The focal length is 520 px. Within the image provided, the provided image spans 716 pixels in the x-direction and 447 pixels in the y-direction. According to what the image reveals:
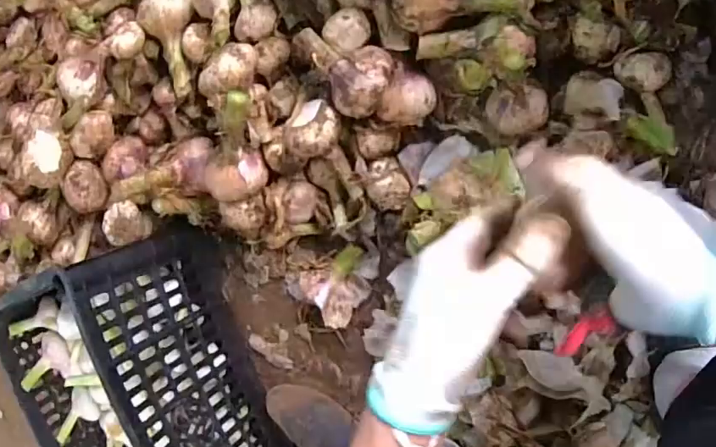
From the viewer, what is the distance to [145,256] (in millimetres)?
555

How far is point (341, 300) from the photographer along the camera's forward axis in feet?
1.883

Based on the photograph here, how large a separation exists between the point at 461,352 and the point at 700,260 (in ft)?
0.437

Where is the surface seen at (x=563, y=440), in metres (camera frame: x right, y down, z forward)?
(0.189, 0.211, 0.442)

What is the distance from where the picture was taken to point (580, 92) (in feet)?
1.389

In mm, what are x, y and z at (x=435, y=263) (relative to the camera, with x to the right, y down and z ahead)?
(43, 22, 286)

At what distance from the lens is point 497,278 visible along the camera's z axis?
257 millimetres

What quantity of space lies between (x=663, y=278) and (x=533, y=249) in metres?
0.070

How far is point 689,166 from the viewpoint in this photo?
1.373ft

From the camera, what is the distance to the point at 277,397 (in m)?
0.610

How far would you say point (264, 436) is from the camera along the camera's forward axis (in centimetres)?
64.8

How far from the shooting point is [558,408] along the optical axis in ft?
1.479

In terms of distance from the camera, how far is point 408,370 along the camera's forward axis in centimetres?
25.9

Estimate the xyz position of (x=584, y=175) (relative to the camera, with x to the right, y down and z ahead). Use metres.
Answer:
(0.120, -0.027, 0.260)
